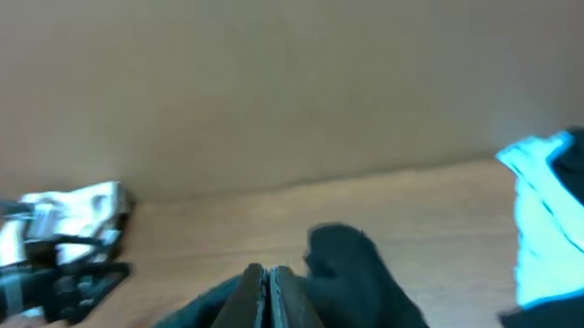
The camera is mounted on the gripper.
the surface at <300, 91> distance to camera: 64 centimetres.
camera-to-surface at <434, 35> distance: 57 centimetres.
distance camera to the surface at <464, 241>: 62 centimetres.
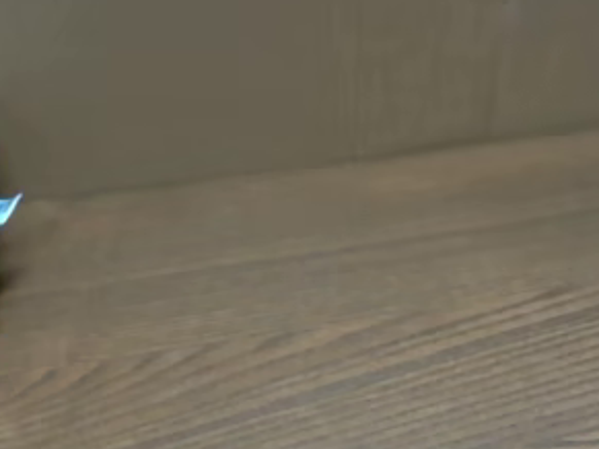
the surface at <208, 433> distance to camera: 34 centimetres.
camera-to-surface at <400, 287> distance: 46 centimetres.
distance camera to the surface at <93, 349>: 40 centimetres.
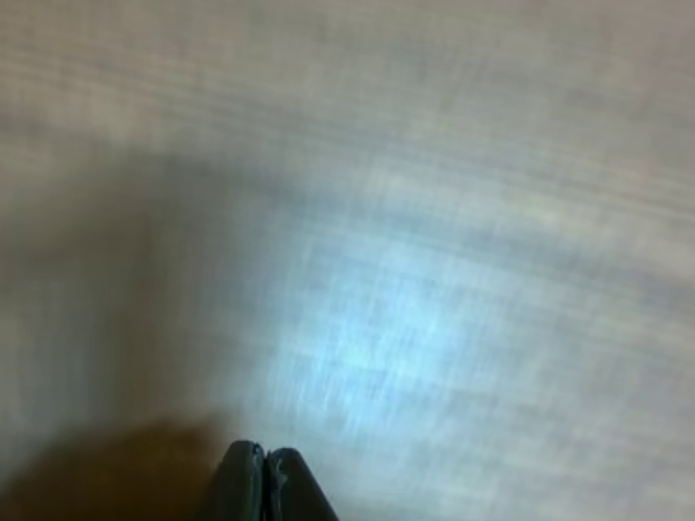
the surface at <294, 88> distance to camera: 14 centimetres.
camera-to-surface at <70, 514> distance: 12 centimetres.
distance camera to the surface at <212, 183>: 14 centimetres.
